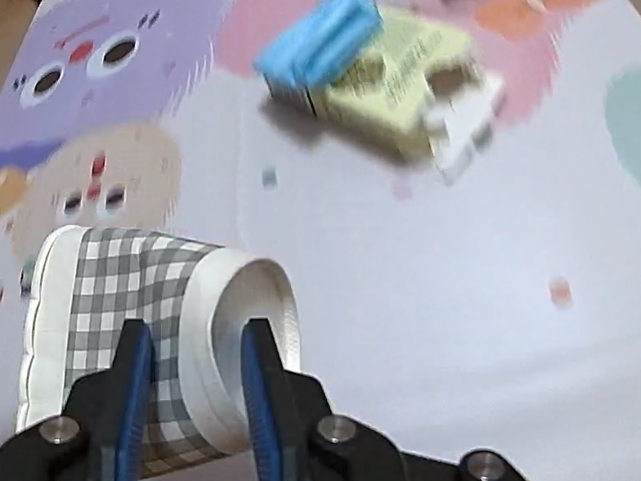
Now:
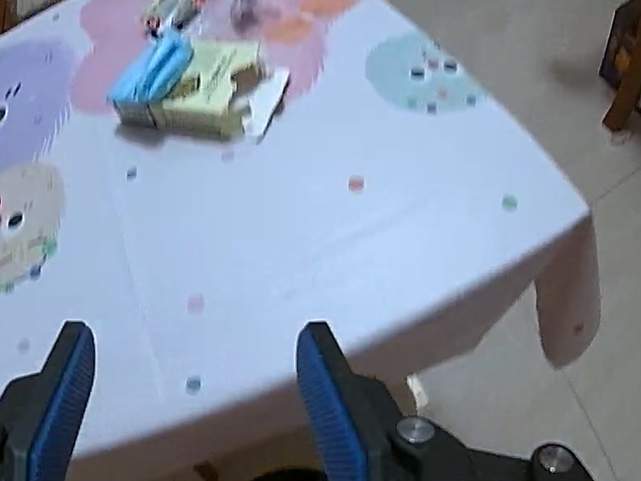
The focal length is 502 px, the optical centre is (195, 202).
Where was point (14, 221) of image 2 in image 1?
[113, 198]
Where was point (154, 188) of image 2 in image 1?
[295, 208]
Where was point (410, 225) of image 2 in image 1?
[608, 380]
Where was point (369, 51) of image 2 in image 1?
[611, 80]
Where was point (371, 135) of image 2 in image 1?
[597, 217]
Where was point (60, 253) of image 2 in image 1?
hidden
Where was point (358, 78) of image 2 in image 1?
[594, 118]
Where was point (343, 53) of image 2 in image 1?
[578, 72]
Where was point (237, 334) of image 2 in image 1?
hidden
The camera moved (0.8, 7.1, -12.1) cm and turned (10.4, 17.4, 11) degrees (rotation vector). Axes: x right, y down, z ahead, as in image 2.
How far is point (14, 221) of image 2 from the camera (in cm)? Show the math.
Same point in image 1: (113, 198)
Lens distortion: too large to triangulate
Depth by eye: about 46.8 cm
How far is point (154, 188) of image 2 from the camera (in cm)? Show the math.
Same point in image 1: (295, 208)
Lens distortion: small
Corrected for the turn = (295, 208) rotated by (-10.4, -17.4, -11) degrees = (150, 295)
Shift in y = 295 - 188 = 107 px
Pixels from centre = 295 - 202 = 93 px
Depth = (focal length * move down - pixels from centre * move ahead) / shift = (502 * 7.1 - 93 * (-12.1)) / 107 = (3564.2 - (-1125.3)) / 107 = 4689.5 / 107 = 43.8 cm
